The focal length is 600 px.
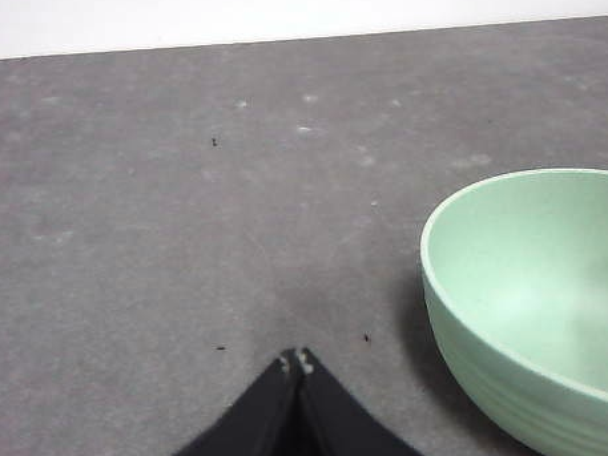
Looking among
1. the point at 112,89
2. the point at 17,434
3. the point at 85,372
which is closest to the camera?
the point at 17,434

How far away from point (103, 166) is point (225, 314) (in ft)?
0.71

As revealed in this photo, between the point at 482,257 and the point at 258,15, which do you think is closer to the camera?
the point at 482,257

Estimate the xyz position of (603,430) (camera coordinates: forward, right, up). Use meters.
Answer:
(0.185, 0.091, -0.062)

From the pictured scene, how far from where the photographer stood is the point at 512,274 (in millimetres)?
301

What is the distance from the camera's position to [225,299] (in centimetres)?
33.3

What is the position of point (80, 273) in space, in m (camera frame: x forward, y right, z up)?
(0.358, -0.133, -0.027)

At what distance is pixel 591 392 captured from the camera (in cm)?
17.7

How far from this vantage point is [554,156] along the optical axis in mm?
471

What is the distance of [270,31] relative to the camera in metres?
0.76

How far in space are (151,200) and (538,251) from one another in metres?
0.26

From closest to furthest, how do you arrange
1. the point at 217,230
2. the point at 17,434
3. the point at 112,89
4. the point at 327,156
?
the point at 17,434 → the point at 217,230 → the point at 327,156 → the point at 112,89

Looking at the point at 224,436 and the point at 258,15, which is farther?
the point at 258,15

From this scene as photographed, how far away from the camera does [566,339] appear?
291mm

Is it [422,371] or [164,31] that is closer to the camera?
[422,371]

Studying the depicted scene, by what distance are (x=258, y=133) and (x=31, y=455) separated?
0.34 m

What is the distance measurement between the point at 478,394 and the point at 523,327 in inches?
3.41

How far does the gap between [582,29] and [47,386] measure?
726 mm

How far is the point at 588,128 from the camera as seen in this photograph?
1.679 feet

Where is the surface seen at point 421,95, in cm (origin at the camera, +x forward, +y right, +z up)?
(59.0, 11.3, 12.8)

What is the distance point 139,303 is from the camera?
333 mm

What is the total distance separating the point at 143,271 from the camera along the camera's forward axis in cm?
35.7

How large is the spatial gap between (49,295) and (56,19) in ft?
1.63
